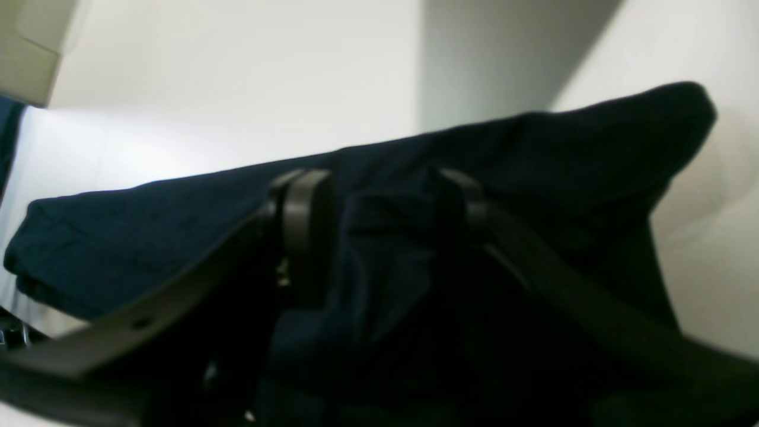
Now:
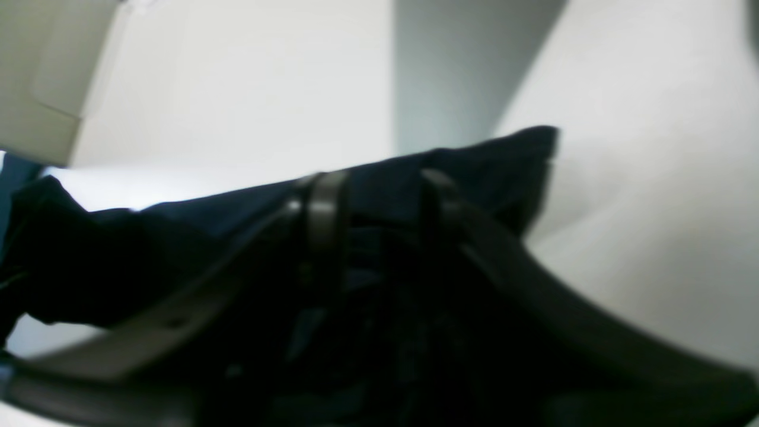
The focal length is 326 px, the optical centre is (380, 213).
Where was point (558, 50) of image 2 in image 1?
[631, 20]
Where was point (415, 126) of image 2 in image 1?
[446, 97]
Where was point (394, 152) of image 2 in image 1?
[420, 124]
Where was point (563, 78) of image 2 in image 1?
[633, 56]
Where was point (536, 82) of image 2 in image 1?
[600, 58]
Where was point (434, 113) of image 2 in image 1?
[471, 84]
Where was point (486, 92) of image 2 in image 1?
[536, 64]
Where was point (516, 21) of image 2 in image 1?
out of view
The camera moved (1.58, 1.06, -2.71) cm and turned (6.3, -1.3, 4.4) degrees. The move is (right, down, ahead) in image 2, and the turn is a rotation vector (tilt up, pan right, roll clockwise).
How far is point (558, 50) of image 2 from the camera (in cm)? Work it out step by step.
Same point in image 1: (631, 20)
Lens distortion: small
Corrected for the turn = (631, 20) rotated by (-6.3, 1.3, -4.4) degrees = (614, 45)
Shift in x = 614 - 558 = 56 px
Pixels from centre = 614 - 380 = 234 px
Depth = (focal length × move right - pixels from centre × move ahead) / shift = (326 × 1.58 - 234 × (-2.71)) / 56 = (515.08 - (-634.14)) / 56 = 1149.22 / 56 = 20.5 cm
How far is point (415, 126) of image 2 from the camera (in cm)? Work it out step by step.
Same point in image 1: (446, 97)
Lens distortion: small
Corrected for the turn = (446, 97) rotated by (-6.3, 1.3, -4.4) degrees = (444, 131)
Shift in x = 444 - 415 = 29 px
Pixels from centre = 444 - 380 = 64 px
Depth = (focal length × move right - pixels from centre × move ahead) / shift = (326 × 1.58 - 64 × (-2.71)) / 29 = (515.08 - (-173.44)) / 29 = 688.52 / 29 = 23.7 cm
